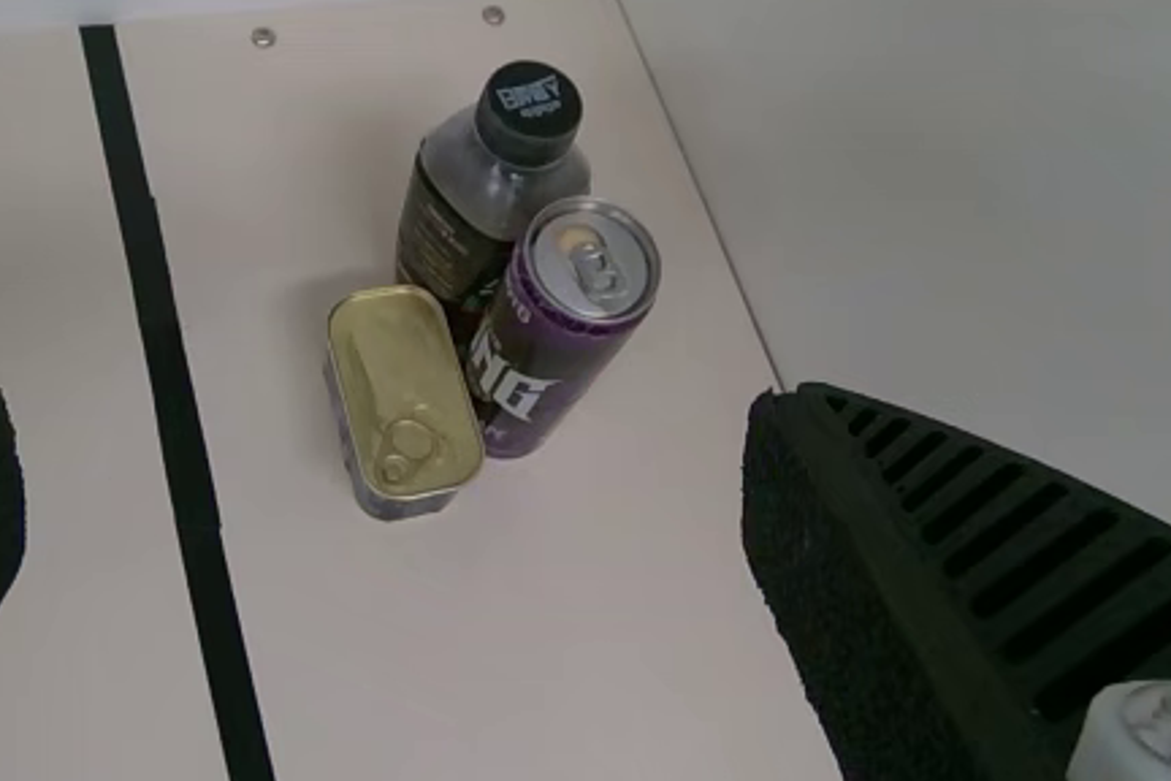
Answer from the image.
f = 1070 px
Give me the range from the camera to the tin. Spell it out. Forty-eight centimetres
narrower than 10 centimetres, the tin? Yes
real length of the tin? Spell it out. Ten centimetres
